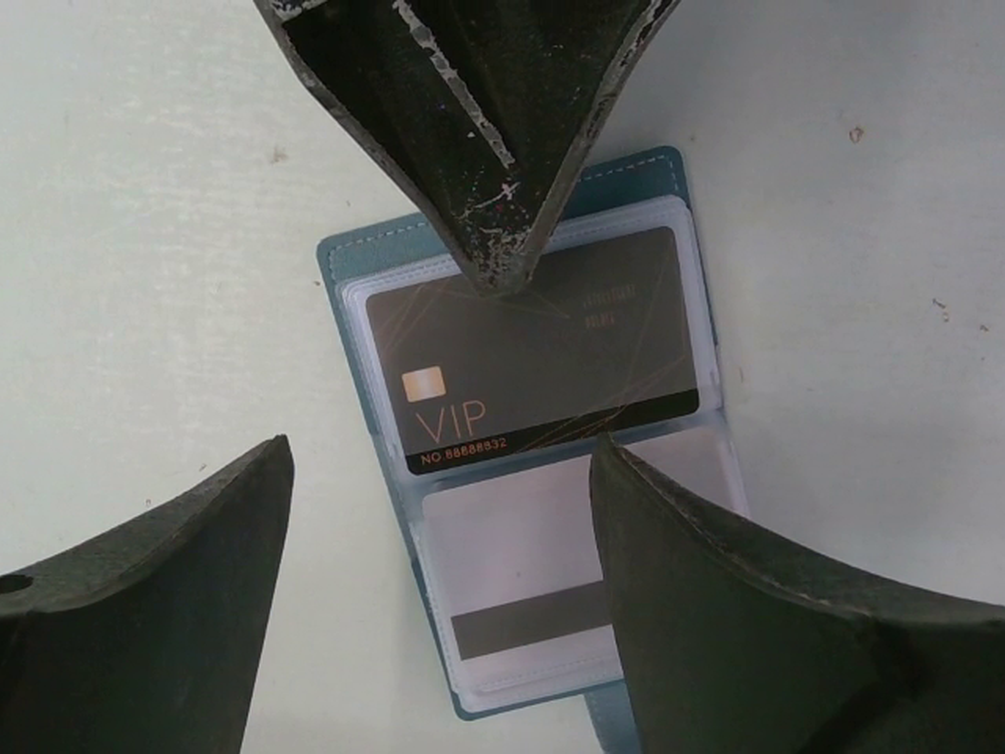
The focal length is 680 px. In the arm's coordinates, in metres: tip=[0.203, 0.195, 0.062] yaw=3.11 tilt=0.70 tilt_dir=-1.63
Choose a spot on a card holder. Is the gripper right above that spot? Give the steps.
Card holder: at (497, 377)
Spot straight below the gripper: (435, 409)
Error right in the image: about 0.017 m
Error up in the image: about 0.010 m
Image right, in the arm's axes = (cos(yaw), sin(yaw)) = (cos(3.11), sin(3.11)) = (-1.000, 0.032)
Image up, in the arm's axes = (-sin(yaw), cos(yaw)) = (-0.032, -1.000)
Move = error right * image right + error up * image up = 0.017 * (-1.000, 0.032) + 0.010 * (-0.032, -1.000) = (-0.017, -0.009) m
New position = tip + move = (0.203, 0.195) + (-0.017, -0.009) = (0.186, 0.186) m
Distance to move = sqrt((-0.017)^2 + (-0.009)^2) = 0.019 m
Lined up (within 0.02 m)? 0.019 < 0.02, so yes
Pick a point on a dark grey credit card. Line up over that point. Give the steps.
Dark grey credit card: at (553, 365)
Spot straight below the gripper: (435, 409)
Error right in the image: about 0.033 m
Error up in the image: about 0.013 m
Image right, in the arm's axes = (cos(yaw), sin(yaw)) = (cos(3.11), sin(3.11)) = (-1.000, 0.032)
Image up, in the arm's axes = (-sin(yaw), cos(yaw)) = (-0.032, -1.000)
Move = error right * image right + error up * image up = 0.033 * (-1.000, 0.032) + 0.013 * (-0.032, -1.000) = (-0.033, -0.012) m
New position = tip + move = (0.203, 0.195) + (-0.033, -0.012) = (0.170, 0.183) m
Distance to move = sqrt((-0.033)^2 + (-0.012)^2) = 0.035 m
Lined up already (within 0.02 m)? 0.035 >= 0.02, so no
